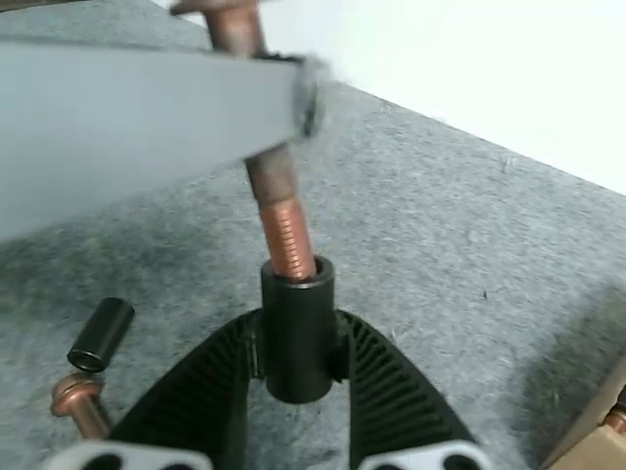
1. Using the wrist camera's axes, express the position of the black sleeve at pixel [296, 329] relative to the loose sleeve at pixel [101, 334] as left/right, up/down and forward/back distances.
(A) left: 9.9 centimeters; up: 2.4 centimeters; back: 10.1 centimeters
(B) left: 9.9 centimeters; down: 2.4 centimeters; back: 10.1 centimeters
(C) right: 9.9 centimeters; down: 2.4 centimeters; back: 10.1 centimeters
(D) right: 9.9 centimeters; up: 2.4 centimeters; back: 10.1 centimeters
D
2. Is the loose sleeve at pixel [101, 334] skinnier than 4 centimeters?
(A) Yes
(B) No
A
